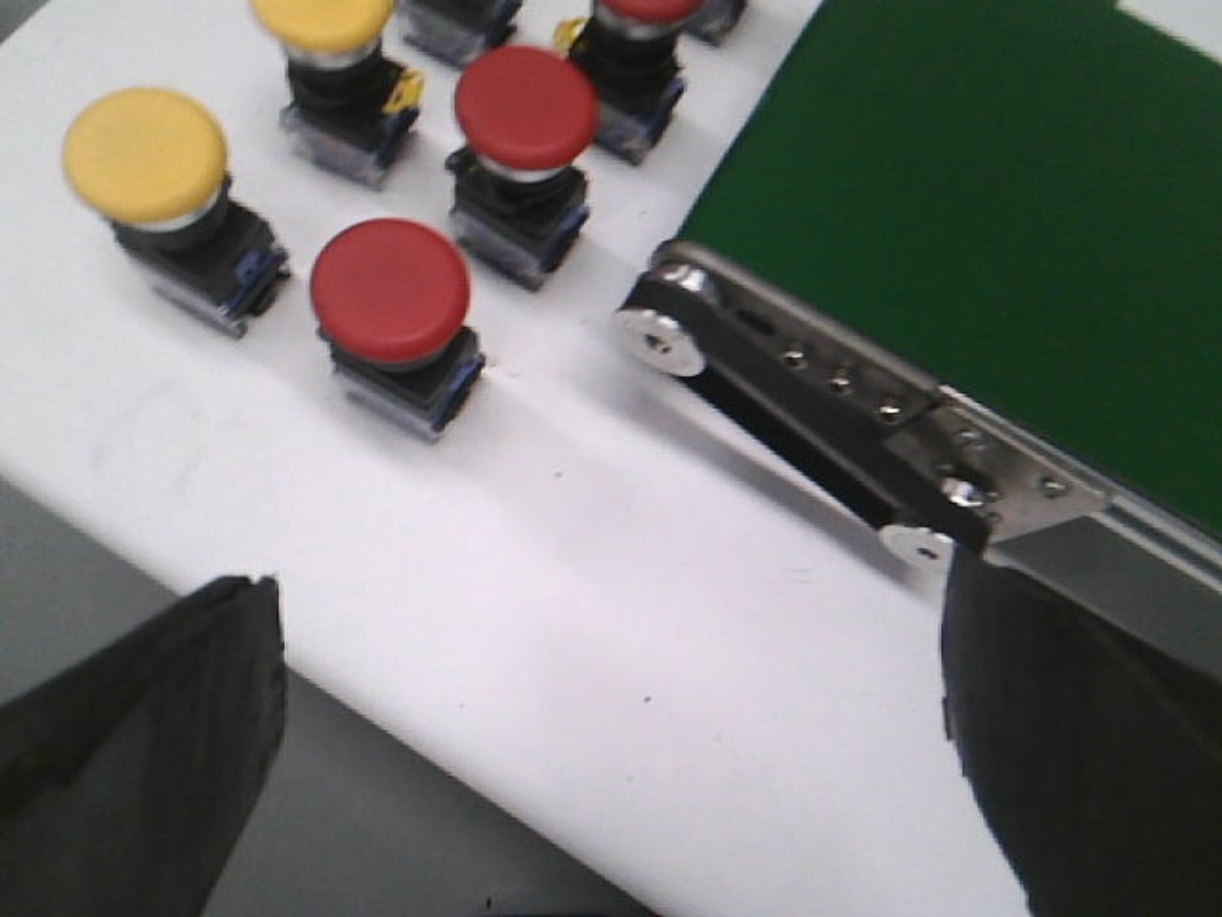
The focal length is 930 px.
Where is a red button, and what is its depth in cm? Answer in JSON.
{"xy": [388, 281], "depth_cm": 23.1}
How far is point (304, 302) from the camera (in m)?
0.30
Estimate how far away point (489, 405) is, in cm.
29.9
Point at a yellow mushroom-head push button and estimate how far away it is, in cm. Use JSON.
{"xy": [146, 157], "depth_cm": 23.1}
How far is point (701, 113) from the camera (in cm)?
34.5
